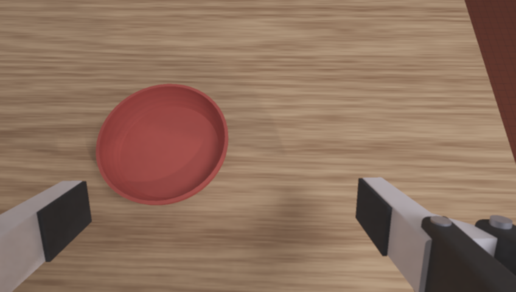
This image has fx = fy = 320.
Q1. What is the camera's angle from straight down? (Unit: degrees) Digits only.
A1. 23

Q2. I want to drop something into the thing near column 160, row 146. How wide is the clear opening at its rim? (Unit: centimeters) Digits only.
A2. 6.5

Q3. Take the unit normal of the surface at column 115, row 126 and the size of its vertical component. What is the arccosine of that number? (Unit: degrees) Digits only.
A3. 71

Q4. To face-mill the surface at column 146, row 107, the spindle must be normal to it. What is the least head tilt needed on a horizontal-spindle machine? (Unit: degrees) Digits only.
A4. 29

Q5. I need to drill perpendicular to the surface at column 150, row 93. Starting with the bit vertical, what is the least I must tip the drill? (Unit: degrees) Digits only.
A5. 80

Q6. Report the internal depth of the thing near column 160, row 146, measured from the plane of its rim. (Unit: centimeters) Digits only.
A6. 1.4

